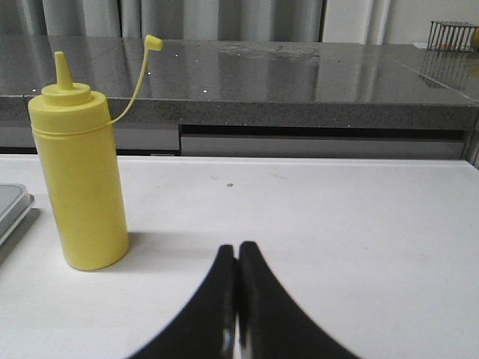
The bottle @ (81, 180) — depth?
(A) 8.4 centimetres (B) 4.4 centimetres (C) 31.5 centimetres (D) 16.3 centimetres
C

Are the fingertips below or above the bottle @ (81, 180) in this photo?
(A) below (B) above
A

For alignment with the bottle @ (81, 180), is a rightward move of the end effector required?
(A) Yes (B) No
B

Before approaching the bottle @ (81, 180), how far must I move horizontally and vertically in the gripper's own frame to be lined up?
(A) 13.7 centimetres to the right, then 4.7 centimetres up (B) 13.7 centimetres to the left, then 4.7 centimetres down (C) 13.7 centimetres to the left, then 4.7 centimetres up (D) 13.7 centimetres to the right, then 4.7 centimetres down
B

